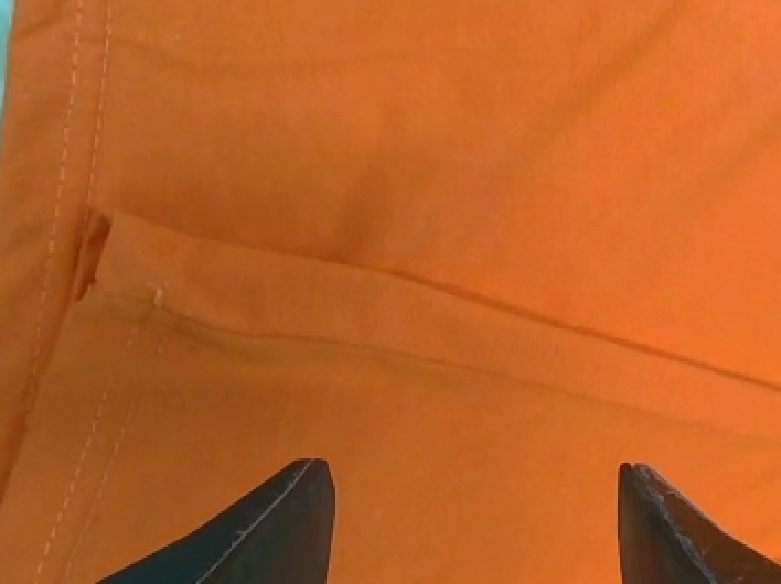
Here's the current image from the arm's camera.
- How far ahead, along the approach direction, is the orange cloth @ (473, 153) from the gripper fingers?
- Close to 9.9 cm.
